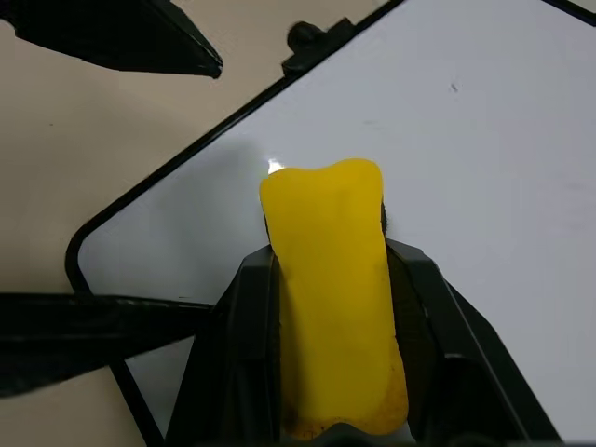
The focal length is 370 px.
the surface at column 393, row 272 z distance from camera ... 86 millimeters
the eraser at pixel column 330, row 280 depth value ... 88 millimeters
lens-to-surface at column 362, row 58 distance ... 136 millimeters
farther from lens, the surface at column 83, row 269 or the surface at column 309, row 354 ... the surface at column 83, row 269
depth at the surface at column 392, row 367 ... 81 millimeters
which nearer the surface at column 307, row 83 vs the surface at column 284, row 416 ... the surface at column 284, row 416
